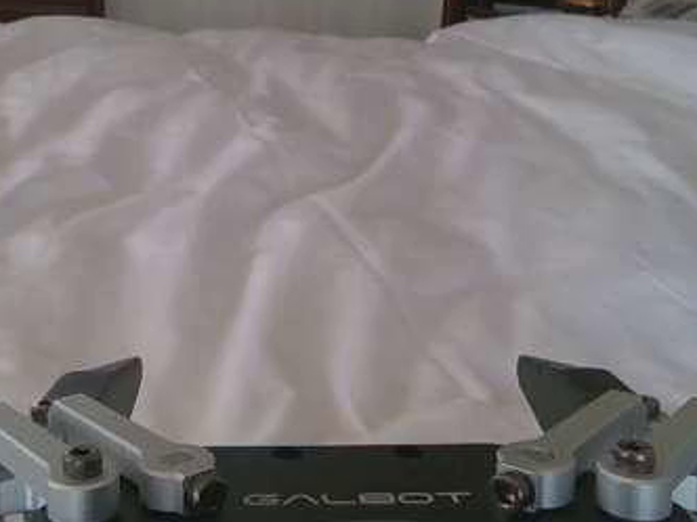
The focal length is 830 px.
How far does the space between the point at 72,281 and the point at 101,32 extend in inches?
32.63

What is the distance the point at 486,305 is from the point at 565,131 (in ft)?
1.63

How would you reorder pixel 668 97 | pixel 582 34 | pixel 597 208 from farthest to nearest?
pixel 582 34, pixel 668 97, pixel 597 208

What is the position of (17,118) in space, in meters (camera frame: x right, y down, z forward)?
(-0.299, -0.129, 0.721)

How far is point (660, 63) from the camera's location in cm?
121.6

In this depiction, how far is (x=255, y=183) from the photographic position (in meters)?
0.60

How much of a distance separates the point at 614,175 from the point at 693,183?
64 millimetres

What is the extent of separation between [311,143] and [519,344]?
1.149 ft

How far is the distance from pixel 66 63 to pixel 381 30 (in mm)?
2865

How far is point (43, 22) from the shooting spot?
1175 millimetres

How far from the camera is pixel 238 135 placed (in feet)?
2.35

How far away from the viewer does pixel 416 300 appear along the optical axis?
0.45 metres

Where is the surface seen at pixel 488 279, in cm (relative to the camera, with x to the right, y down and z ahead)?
(8.2, 1.0, 49.8)

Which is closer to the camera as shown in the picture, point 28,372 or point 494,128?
point 28,372

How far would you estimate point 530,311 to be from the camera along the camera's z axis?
46.7cm

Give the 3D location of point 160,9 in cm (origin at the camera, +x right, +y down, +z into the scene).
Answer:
(-75.9, -102.0, 323.3)

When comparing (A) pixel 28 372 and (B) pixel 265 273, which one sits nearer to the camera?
(A) pixel 28 372

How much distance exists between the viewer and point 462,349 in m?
0.42

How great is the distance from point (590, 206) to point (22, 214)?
0.41m

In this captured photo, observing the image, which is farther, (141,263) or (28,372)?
(141,263)

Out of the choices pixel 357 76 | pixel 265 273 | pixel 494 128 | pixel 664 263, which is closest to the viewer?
pixel 265 273

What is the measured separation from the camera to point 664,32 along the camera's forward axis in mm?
1277

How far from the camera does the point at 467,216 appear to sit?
23.46 inches
